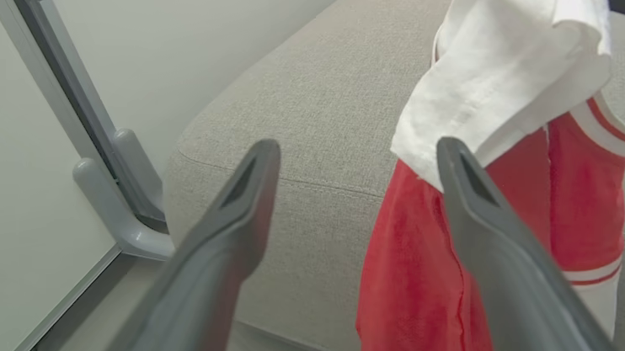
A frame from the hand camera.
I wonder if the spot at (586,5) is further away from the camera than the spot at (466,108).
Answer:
No
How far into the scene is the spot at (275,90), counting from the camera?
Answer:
Approximately 18.5 inches
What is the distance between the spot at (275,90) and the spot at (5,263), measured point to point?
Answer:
Approximately 17.3 inches
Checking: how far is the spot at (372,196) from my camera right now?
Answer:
Approximately 13.3 inches
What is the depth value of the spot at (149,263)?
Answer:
Approximately 32.5 inches
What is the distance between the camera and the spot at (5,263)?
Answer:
Approximately 23.8 inches
